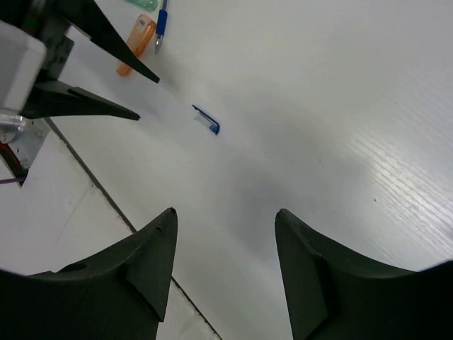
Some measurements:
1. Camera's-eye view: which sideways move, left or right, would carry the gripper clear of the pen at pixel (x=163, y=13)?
right
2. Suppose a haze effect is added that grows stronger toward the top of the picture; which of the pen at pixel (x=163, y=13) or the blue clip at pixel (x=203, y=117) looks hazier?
the pen
